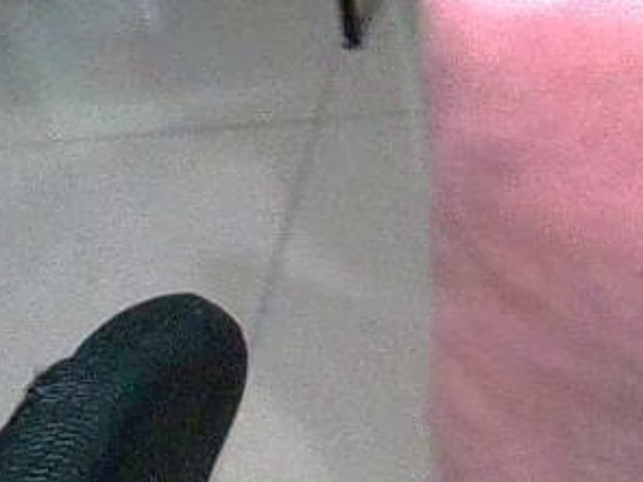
Input: Check whether the distance from the camera to the surface at 195,339 is below 0.19 metres. True or false?
Output: True
Input: Depth of the surface at 484,230 from the viewer? Use a full sentence.
Output: In this image, the depth of the surface at 484,230 is roughly 0.435 metres.
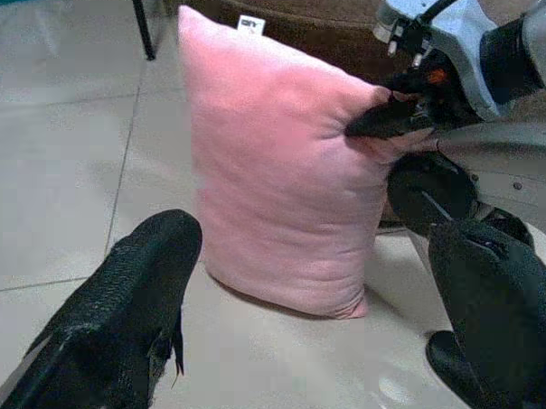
Input: Check whether the distance from the camera to the surface at 355,263 is below 0.2 metres. True or false?
Output: False
Input: Depth of the surface at 309,341 from the viewer? Use a full sentence.
Output: In this image, the depth of the surface at 309,341 is roughly 0.544 metres.
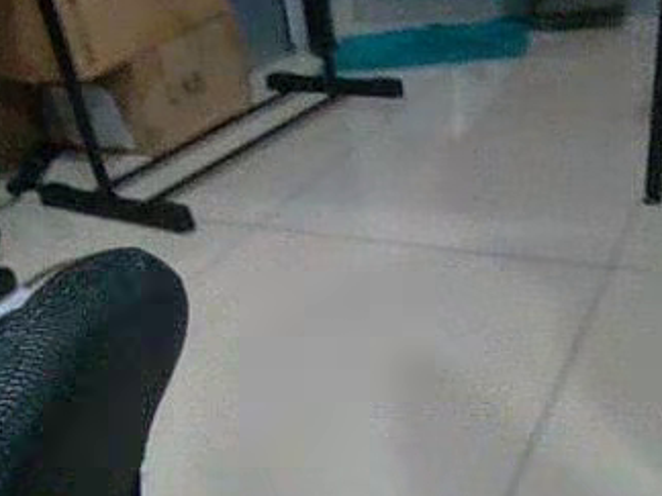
Input: Check whether the distance from the camera to the surface at 5,245 is below 3 metres. True or false?
Output: True
Input: Depth of the surface at 66,380 from the viewer? Use a full sentence.
Output: In this image, the depth of the surface at 66,380 is roughly 0.072 metres.
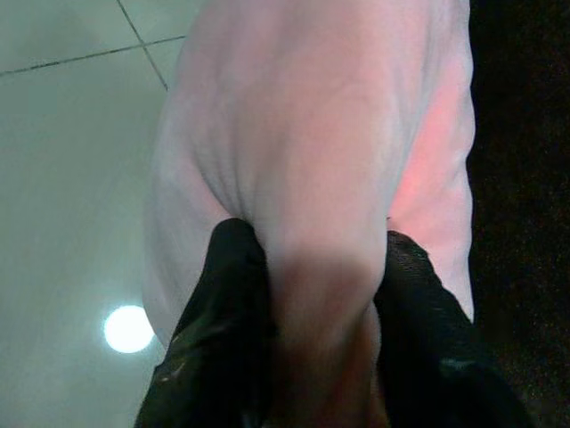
Input: Check whether the distance from the camera to the surface at 197,149 is below 0.045 metres. True or false?
Output: False
Input: Depth of the surface at 363,108 from the viewer? Use a full sentence.
Output: In this image, the depth of the surface at 363,108 is roughly 0.067 metres.
